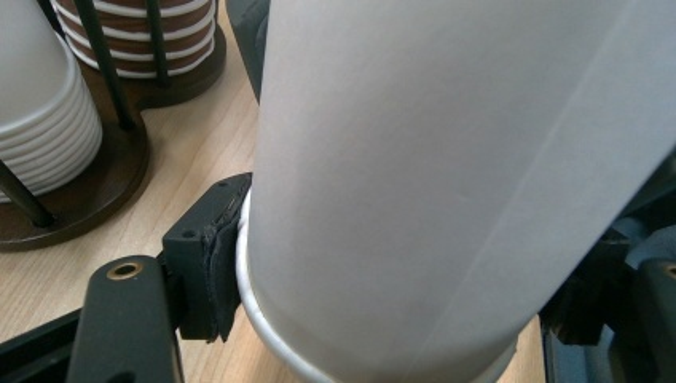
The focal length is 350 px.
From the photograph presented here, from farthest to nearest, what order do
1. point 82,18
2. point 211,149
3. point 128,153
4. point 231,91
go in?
point 231,91 → point 211,149 → point 128,153 → point 82,18

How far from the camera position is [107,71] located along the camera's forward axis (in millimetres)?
159

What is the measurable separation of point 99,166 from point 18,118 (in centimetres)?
4.9

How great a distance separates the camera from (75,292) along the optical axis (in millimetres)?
157

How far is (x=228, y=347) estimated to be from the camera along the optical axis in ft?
0.535

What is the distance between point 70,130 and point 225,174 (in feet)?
0.256

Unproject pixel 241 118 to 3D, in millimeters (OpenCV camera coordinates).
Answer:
(-64, -48, 233)

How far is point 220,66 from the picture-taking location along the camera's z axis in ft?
0.790

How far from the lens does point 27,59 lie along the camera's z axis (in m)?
0.125

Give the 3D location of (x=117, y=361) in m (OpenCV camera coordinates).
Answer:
(-0.031, 0.024, 0.049)

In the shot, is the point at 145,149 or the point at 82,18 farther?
the point at 145,149

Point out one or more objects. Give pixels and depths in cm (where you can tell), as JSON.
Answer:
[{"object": "bench", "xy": [198, 152], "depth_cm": 21.1}, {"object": "white cup", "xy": [431, 182]}]

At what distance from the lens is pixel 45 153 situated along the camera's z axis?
14.7 cm

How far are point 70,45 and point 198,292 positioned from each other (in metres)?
0.208

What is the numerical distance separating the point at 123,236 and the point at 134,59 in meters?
0.100

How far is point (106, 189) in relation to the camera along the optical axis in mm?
173

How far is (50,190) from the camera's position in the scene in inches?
6.41

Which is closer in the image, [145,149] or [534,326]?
[145,149]
